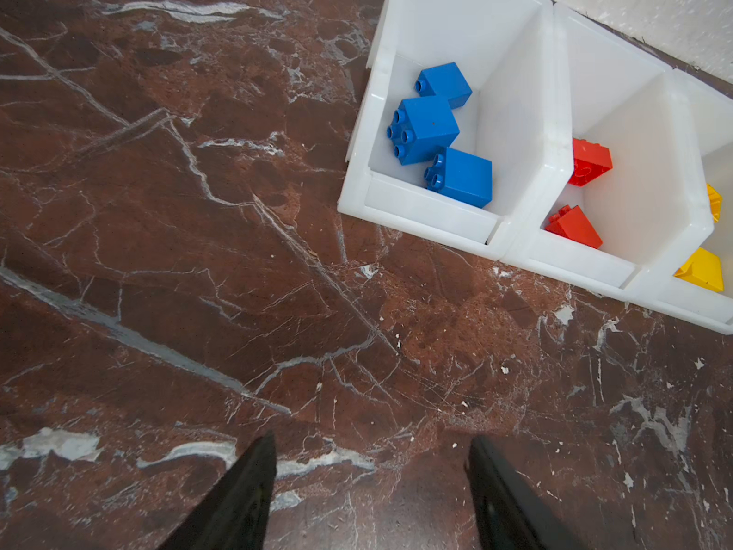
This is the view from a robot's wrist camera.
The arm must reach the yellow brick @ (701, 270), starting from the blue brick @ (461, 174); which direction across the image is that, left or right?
right
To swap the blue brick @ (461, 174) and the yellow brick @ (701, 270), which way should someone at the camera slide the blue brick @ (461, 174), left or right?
right
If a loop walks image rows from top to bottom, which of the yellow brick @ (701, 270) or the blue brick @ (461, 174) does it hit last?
the yellow brick
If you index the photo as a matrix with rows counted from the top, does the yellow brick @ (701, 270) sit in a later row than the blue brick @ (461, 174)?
yes
